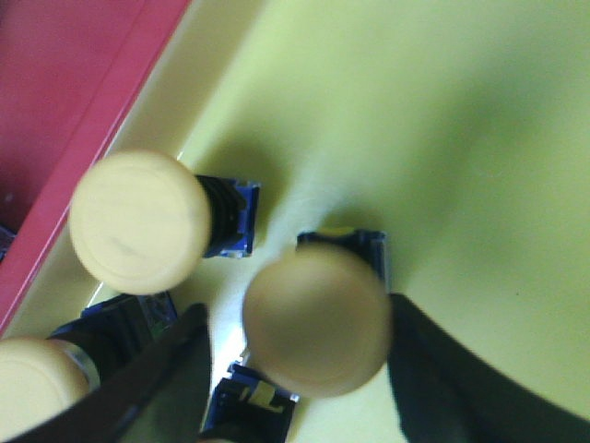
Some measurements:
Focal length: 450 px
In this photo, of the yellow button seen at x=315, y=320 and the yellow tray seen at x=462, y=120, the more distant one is the yellow tray.
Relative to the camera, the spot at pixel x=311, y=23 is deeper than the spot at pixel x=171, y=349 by 9.8 centimeters.
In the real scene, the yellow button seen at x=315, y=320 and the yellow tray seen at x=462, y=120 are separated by 11.1 centimeters, point to point.
